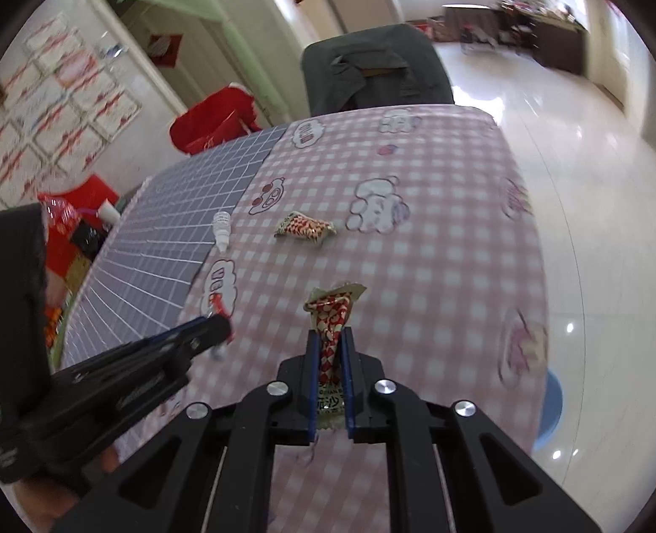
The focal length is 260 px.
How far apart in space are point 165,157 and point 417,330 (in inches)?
59.15

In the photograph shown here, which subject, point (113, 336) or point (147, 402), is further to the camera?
point (113, 336)

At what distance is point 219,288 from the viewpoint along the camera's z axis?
0.287 m

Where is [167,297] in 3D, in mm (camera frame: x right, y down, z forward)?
(-230, 43, 321)

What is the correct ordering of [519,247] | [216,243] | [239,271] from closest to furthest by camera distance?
[519,247]
[239,271]
[216,243]

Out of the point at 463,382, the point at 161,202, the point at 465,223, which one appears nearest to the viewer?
the point at 463,382

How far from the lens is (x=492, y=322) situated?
0.161 metres

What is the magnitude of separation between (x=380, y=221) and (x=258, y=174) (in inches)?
9.39

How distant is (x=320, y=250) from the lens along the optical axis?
0.845ft

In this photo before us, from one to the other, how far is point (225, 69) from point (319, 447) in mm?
2438

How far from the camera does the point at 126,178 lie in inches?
36.99

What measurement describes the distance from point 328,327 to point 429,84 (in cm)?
92.8

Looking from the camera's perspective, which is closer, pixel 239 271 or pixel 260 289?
pixel 260 289

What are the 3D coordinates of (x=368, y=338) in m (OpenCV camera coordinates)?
(0.031, 0.055, 0.194)

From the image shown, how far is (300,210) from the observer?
0.302 metres

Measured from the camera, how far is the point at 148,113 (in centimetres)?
96.5

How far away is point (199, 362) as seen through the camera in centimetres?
24.2

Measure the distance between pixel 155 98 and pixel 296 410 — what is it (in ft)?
5.395

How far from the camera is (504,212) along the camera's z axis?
0.656ft

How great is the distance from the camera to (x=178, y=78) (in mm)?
1529

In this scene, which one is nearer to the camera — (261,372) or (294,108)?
(261,372)

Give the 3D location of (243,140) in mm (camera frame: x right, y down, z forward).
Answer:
(-184, -277, 503)

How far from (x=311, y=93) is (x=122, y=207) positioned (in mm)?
868
